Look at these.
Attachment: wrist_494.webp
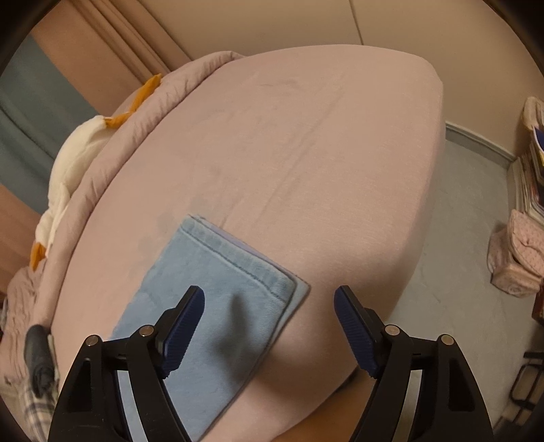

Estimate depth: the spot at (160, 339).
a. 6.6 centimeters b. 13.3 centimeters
a.
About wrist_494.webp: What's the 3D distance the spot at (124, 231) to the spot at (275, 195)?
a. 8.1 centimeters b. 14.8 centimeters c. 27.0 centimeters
c.
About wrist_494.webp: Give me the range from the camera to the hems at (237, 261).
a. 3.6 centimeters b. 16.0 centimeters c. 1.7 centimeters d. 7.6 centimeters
b.
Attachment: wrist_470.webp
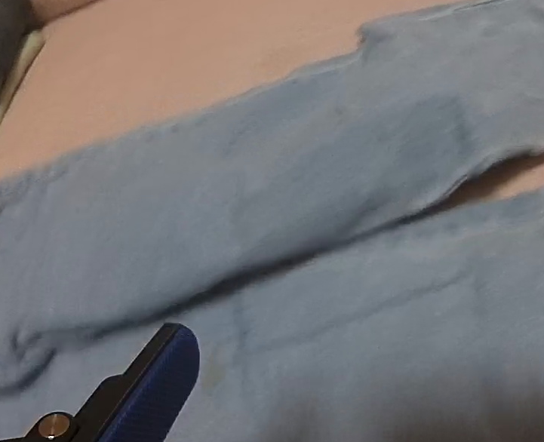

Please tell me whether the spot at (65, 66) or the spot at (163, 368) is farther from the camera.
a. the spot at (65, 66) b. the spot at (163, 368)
a.
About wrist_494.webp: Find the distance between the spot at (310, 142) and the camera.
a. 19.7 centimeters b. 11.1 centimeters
a.
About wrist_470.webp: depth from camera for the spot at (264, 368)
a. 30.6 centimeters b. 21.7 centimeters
b.
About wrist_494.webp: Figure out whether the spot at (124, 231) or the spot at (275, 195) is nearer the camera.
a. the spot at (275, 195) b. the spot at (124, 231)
a.
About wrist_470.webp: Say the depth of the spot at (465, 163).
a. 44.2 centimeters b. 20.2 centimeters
b.
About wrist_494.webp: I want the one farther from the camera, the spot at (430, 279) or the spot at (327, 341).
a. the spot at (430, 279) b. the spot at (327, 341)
a.
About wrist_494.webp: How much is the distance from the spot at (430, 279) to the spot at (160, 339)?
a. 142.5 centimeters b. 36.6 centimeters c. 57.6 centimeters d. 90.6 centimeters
c.
